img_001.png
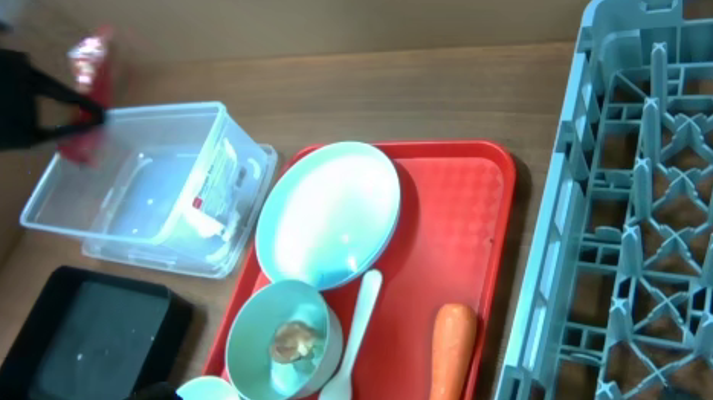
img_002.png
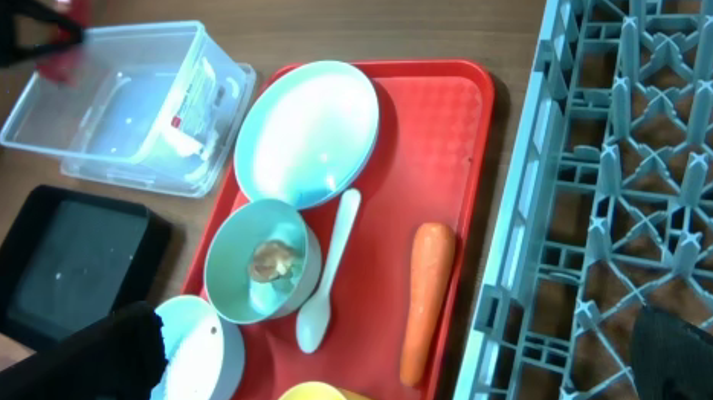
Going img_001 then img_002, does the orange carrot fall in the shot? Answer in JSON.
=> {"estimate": "no"}
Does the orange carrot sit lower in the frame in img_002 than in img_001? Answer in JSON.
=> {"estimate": "no"}
